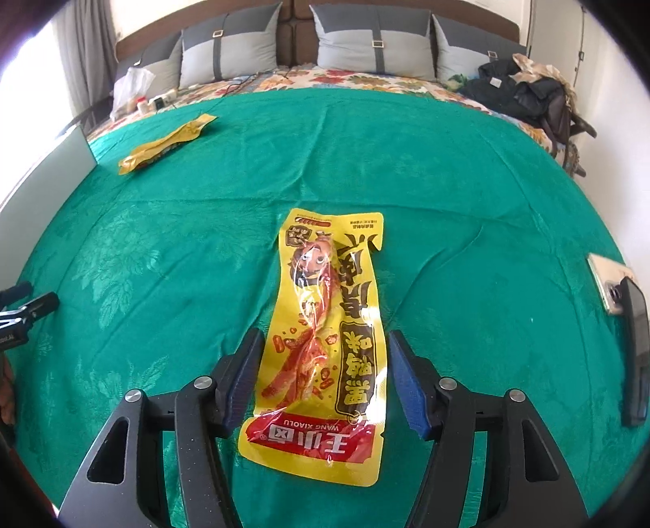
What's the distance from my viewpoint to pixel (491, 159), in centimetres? 24.5 cm
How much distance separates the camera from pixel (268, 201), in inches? 7.6 in
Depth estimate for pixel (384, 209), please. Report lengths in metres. 0.183 m
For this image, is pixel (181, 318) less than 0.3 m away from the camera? yes
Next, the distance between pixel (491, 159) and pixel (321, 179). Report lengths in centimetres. 23.0 cm
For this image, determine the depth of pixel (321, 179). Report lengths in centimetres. 20.8 cm
